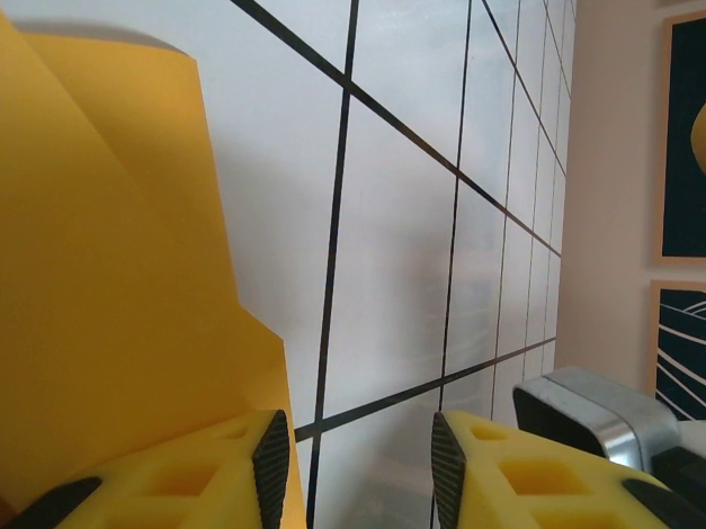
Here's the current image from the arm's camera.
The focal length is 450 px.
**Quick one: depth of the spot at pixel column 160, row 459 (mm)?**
70 mm

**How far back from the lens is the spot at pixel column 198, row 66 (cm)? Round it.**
9 cm

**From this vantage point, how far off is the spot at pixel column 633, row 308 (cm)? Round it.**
56 cm

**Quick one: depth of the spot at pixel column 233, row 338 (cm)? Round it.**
9 cm

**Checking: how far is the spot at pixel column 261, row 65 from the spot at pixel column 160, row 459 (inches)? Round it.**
3 in

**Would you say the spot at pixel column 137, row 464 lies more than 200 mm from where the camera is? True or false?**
false

